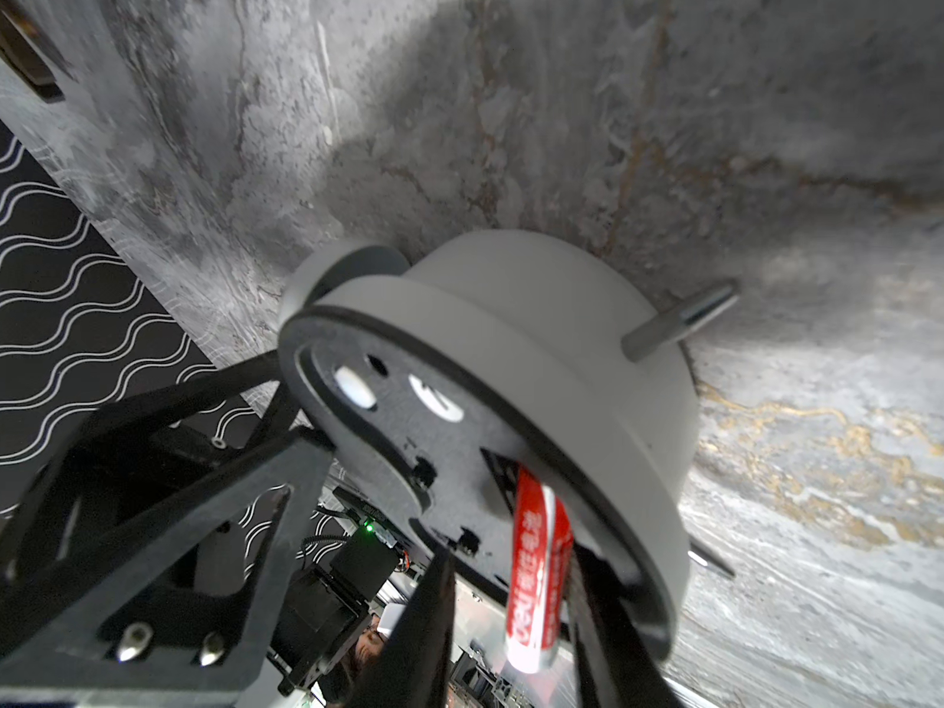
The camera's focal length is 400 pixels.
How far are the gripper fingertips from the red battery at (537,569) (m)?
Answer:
It's 0.019 meters.
